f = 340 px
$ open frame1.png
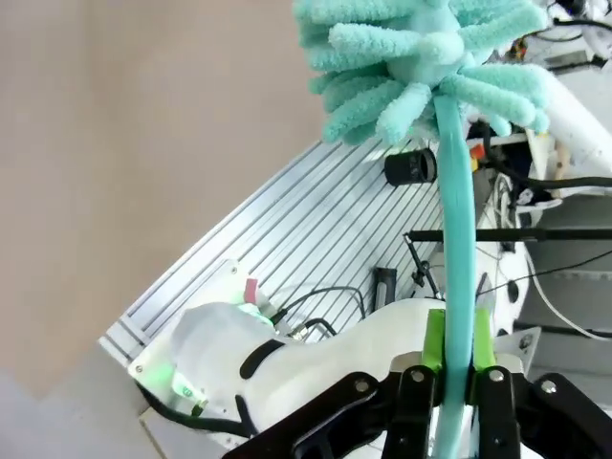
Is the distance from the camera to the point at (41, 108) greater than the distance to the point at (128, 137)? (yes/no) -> no
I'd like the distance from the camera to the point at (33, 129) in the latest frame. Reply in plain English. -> About 225mm.
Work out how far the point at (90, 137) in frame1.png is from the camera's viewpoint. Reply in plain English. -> The camera is 283mm from the point at (90, 137) in frame1.png.
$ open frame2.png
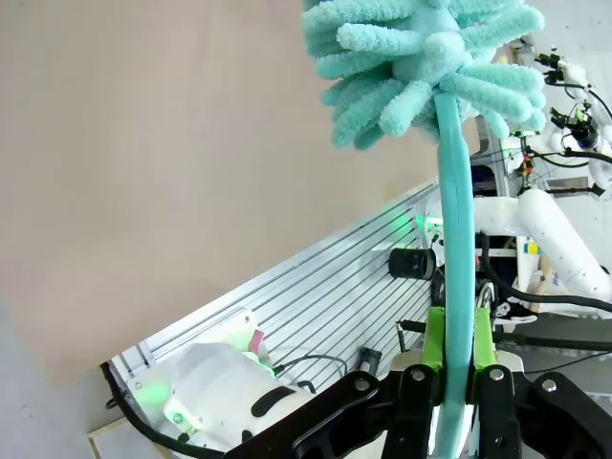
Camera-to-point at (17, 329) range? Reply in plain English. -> It's about 211mm away.
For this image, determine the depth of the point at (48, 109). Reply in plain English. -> Approximately 236mm.
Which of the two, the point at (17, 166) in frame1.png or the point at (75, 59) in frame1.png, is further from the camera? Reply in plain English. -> Probably the point at (75, 59) in frame1.png.
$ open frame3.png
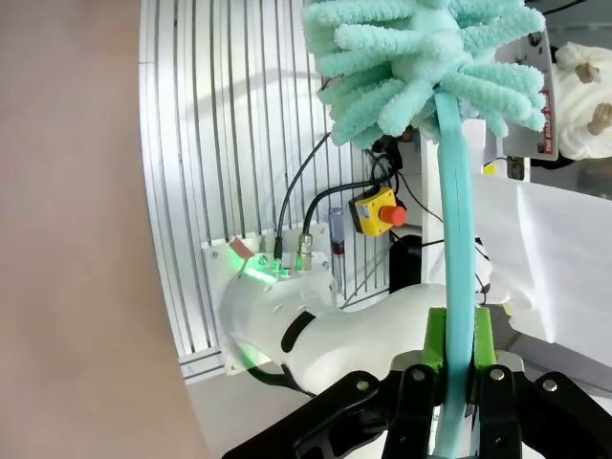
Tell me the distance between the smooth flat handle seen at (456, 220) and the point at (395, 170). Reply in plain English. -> Approximately 574mm.
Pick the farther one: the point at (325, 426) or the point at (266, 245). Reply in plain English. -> That's the point at (266, 245).
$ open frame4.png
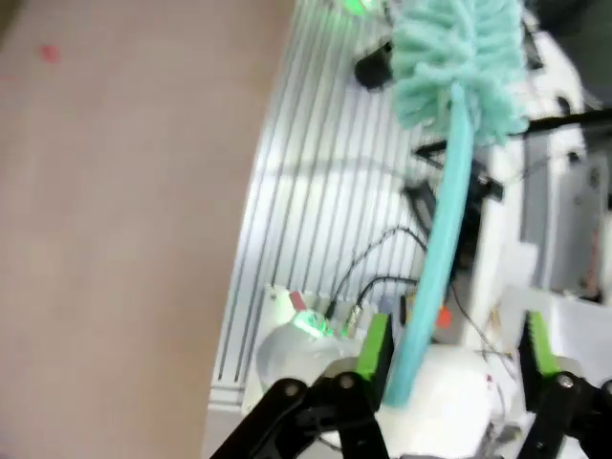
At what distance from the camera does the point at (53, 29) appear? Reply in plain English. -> 259mm from the camera.
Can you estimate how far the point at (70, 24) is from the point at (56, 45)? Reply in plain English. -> Approximately 34mm.
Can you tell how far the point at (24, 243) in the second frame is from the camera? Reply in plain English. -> Around 223mm.
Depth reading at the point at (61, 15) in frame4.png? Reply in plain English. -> Its depth is about 261mm.
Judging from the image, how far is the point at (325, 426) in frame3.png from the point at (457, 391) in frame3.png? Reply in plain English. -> That's roughly 52mm.
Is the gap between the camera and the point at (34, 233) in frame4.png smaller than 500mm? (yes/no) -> yes
